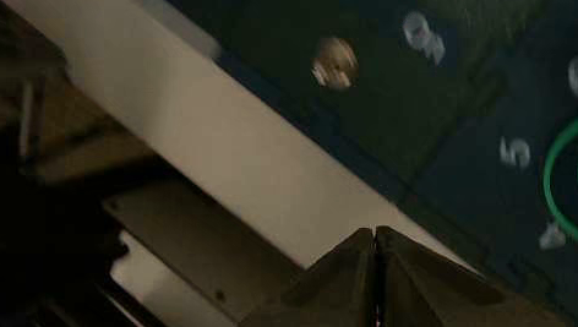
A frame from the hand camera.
Operator: Between pixel x=225, y=143 and pixel x=169, y=208, which is nearer the lens?
Robot: Pixel x=225, y=143
Operator: does the camera sit more than 26 cm from pixel x=402, y=47
Robot: No
Operator: Checking: how far is pixel x=453, y=85 from my camera right now in centimeters?
Robot: 19.4 cm
